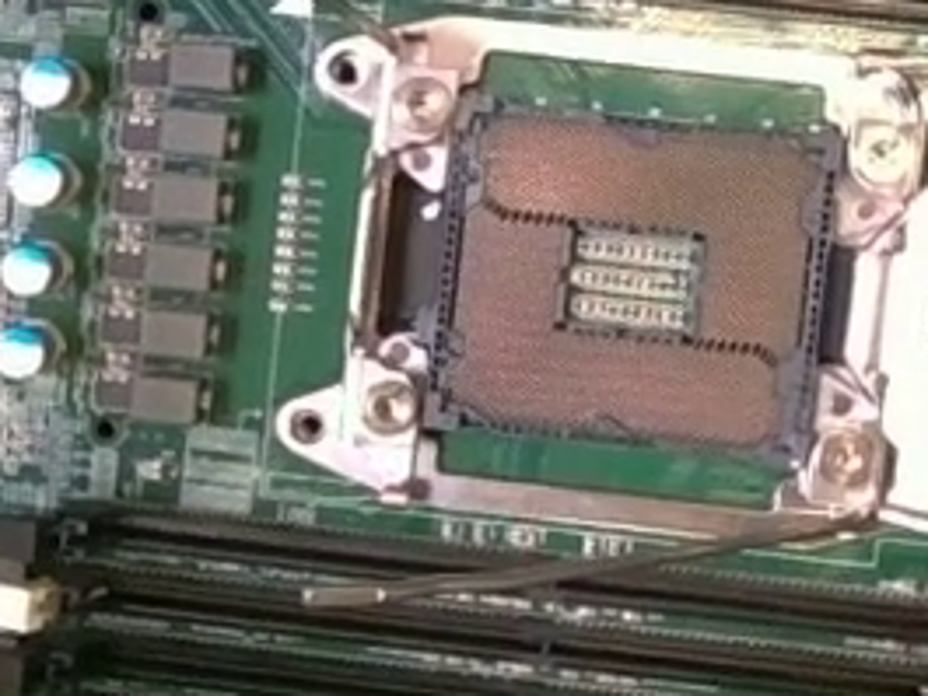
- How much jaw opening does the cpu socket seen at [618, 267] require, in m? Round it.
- 0.06 m
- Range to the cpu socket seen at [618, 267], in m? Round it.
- 0.21 m
